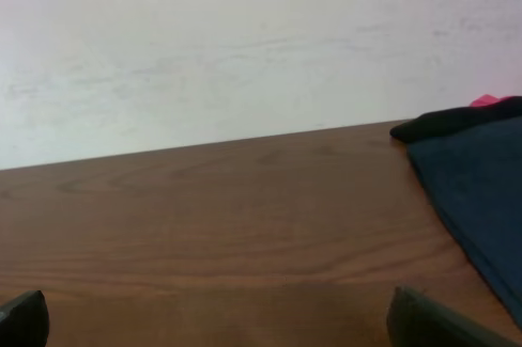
Operator: Is the navy fabric seen at (488, 169) rightward of where the gripper currently is? (yes/no)
Robot: Yes.
Operator: how much further does the gripper need to advance to be level with the navy fabric seen at (488, 169)
Use a full sentence.
Robot: In the gripper's forward direction, the gap from the tips to the navy fabric seen at (488, 169) measures 28.0 cm.
